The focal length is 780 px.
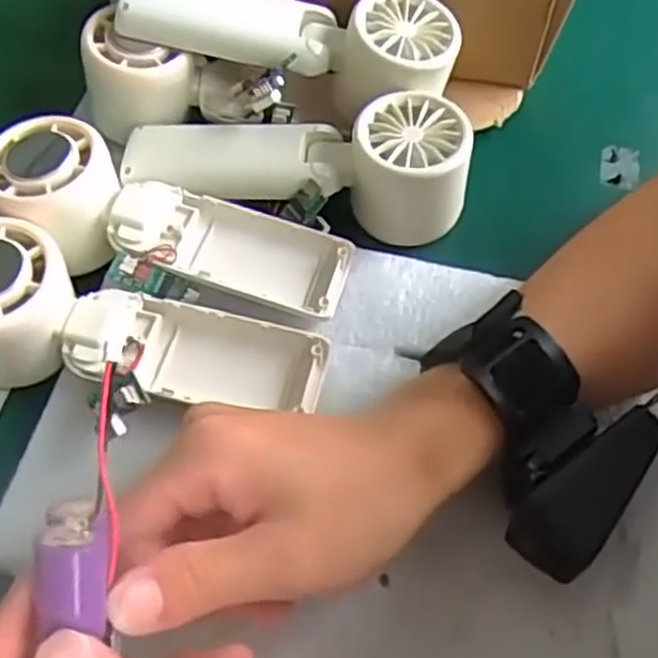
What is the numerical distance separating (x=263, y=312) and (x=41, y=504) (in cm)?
11.8

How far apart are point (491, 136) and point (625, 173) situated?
74mm

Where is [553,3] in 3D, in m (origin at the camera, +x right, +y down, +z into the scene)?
(0.114, -0.165, 0.384)

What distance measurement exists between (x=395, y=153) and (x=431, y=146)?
1.7 centimetres

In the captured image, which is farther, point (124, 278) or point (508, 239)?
point (508, 239)

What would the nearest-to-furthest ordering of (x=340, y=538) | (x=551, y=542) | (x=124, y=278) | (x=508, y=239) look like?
1. (x=340, y=538)
2. (x=551, y=542)
3. (x=124, y=278)
4. (x=508, y=239)

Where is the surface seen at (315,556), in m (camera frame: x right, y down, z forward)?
(-0.004, 0.069, 0.246)

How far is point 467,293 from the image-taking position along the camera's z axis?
0.362 meters

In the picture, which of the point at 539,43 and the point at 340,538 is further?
the point at 539,43

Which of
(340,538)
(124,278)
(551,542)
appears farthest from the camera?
(124,278)

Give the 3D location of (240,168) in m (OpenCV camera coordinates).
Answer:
(-0.042, -0.077, 0.365)

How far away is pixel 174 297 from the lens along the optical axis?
0.347 m

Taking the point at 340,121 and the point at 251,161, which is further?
the point at 340,121

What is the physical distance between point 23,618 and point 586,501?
0.195 m

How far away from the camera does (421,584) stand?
30.1cm

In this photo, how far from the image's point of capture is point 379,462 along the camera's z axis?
0.261 m

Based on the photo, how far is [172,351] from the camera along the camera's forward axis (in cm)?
34.0

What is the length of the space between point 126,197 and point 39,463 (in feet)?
0.394

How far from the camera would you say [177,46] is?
36.9 centimetres

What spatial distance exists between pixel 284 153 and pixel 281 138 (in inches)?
0.50

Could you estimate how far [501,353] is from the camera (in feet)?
0.934

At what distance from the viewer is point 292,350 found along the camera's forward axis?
1.091ft

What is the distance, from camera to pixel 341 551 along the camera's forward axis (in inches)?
9.85
